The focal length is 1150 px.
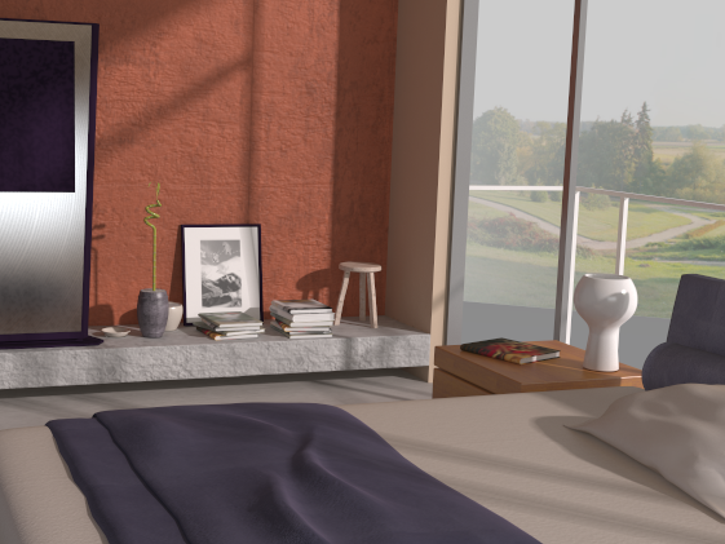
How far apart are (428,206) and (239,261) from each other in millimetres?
1085

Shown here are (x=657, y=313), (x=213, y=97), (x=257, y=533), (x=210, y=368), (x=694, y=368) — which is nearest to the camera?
(x=257, y=533)

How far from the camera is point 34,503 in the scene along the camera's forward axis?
101 inches

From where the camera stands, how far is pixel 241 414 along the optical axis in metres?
3.29

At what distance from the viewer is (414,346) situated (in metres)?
6.27

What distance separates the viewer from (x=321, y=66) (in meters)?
6.43

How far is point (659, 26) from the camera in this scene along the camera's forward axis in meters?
21.9

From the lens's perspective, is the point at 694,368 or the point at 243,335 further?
the point at 243,335

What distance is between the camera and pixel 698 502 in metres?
2.82

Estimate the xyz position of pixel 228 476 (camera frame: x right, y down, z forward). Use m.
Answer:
(-0.32, 0.49, 2.72)

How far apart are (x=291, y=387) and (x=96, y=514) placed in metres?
3.63

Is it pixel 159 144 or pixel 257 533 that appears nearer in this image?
pixel 257 533

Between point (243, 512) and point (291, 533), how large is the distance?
19 centimetres

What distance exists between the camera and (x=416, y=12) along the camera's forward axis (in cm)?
637

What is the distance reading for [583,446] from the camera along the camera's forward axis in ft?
10.6

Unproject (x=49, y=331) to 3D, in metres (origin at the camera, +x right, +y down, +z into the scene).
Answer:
(-1.53, 0.29, 5.52)

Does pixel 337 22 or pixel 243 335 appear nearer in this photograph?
pixel 243 335

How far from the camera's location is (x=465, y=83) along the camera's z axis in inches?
242

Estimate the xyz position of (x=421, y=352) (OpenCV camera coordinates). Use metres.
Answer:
(0.32, 0.44, 6.30)

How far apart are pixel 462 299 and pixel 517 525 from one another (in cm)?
376

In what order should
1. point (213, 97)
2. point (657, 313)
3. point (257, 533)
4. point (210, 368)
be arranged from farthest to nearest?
point (657, 313)
point (213, 97)
point (210, 368)
point (257, 533)

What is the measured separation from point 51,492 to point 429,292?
3.85 meters

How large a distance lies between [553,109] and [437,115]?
16931mm
